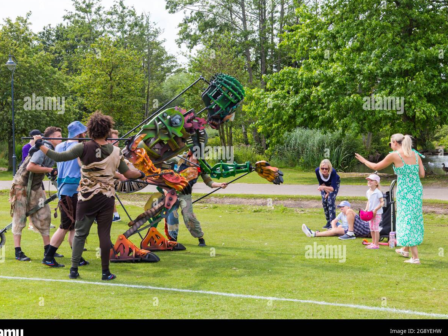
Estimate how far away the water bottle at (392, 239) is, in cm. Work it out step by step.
Opposite edges: (391, 231), (391, 248)
Physical size ≈ 33.1 cm
Apparent size = 248 − 231 = 17 px
Focal length ≈ 500 px
Distance from the camera = focal length × physical size / apparent size = 500 × 33.1 / 17 = 973.5 cm
